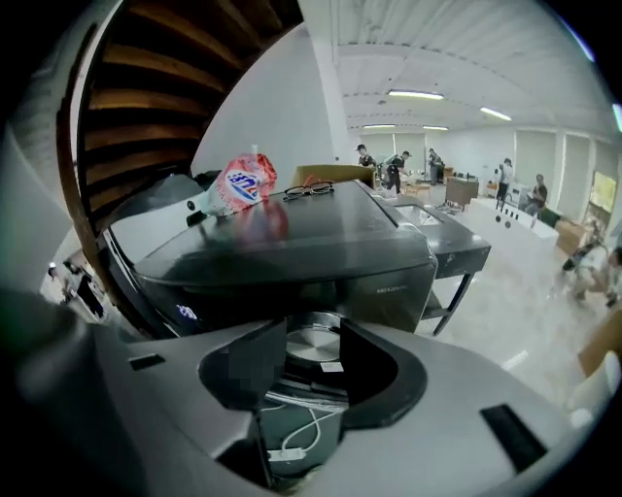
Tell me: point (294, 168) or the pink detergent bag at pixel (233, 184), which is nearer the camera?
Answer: The pink detergent bag at pixel (233, 184) is nearer.
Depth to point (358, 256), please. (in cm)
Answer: Looks like 11.0cm.
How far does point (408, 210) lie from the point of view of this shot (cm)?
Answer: The camera is 106.5cm from point (408, 210).
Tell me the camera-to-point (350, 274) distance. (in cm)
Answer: Looks like 10.3cm.
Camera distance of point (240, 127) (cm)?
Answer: Maybe 119.1cm.
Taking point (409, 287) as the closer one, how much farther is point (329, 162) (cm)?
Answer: by 127.2cm
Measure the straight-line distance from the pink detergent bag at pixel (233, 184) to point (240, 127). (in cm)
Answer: Straight line: 140.2cm.
